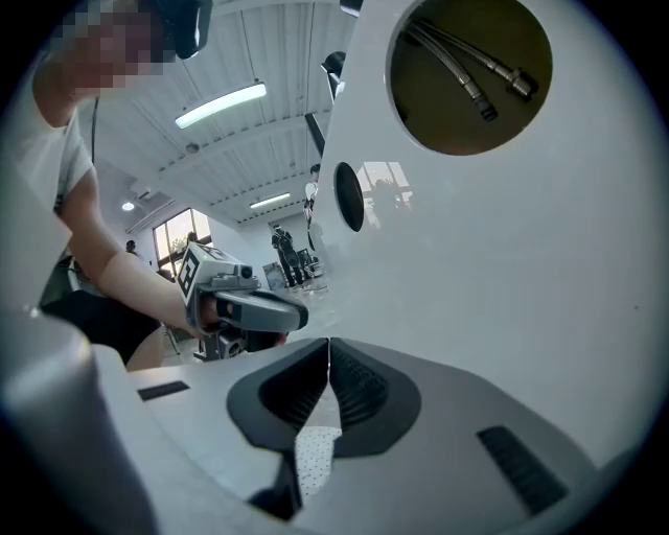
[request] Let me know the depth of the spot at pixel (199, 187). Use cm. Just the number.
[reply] 274.3
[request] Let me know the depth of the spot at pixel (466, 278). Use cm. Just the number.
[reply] 8.1
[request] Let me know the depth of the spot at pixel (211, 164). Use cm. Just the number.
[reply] 233.6
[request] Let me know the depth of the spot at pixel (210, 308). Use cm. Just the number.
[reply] 15.6
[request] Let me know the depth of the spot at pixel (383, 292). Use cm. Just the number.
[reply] 21.2
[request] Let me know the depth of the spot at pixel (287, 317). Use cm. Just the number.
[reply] 14.9
